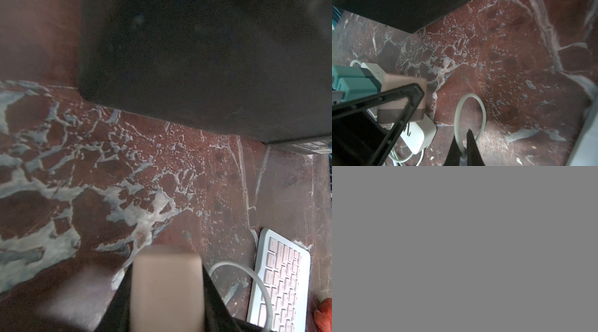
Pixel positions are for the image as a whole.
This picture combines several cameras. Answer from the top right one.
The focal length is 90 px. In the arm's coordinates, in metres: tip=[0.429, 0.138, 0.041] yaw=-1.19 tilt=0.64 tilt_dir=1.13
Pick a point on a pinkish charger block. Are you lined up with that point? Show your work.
Pinkish charger block: at (404, 81)
Spot straight below the gripper: (472, 123)
Error right in the picture ~ -0.053 m
Error up in the picture ~ 0.051 m
Picture right, in the arm's axes = (cos(yaw), sin(yaw)) = (cos(-1.19), sin(-1.19)) = (0.372, -0.928)
Picture up, in the arm's axes = (-sin(yaw), cos(yaw)) = (0.928, 0.372)
Move = error right * picture right + error up * picture up = -0.053 * (0.372, -0.928) + 0.051 * (0.928, 0.372) = (0.028, 0.068) m
New position = tip + move = (0.429, 0.138) + (0.028, 0.068) = (0.457, 0.206) m
Distance to move = sqrt(0.028**2 + 0.068**2) = 0.074 m
Lined up (within 0.02 m)? 0.074 >= 0.02, so no
